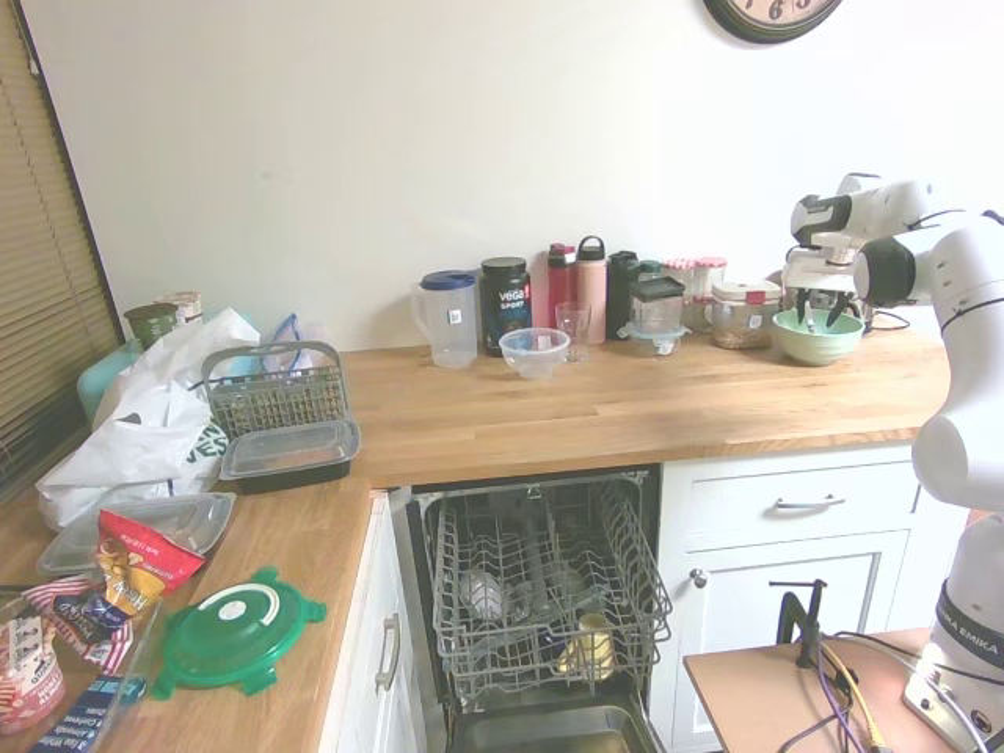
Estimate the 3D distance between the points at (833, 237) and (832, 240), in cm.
0.8
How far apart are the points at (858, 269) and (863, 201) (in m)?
0.362
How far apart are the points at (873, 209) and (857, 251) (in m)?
0.324
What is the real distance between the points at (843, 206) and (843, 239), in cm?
16.5
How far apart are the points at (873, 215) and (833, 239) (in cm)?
20.5
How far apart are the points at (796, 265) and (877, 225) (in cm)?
36.4
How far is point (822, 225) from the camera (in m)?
1.122
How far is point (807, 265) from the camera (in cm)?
135.7
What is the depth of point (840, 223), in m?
1.065
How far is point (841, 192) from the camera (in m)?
1.257
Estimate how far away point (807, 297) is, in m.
1.401
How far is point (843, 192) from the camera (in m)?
1.253
